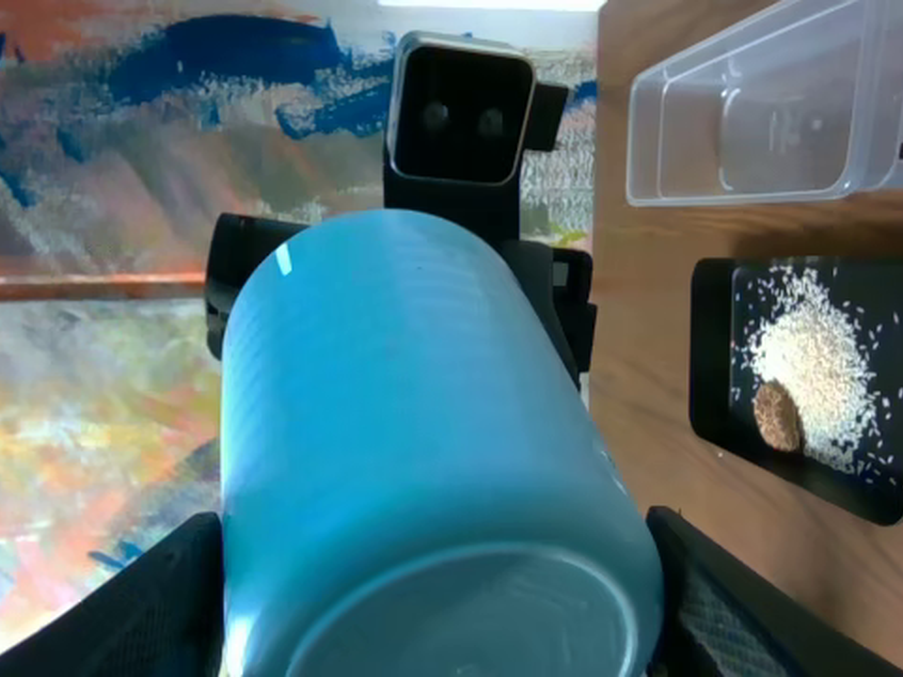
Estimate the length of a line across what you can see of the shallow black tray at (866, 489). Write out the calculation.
True span: about 19.4 cm
Opposite edges: (824, 497), (833, 258)
Span in pixels = sqrt((833 - 824)^2 + (497 - 258)^2) = 239 px
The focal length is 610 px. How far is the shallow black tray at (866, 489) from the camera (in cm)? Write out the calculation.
Distance = focal length * true span / span in pixels = 610 * 19.4 / 239 = 49.5 cm
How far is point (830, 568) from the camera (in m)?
0.510
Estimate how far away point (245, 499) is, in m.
0.086
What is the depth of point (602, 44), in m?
0.948
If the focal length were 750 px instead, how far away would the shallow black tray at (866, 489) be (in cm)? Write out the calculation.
Distance = focal length * true span / span in pixels = 750 * 19.4 / 239 = 60.9 cm
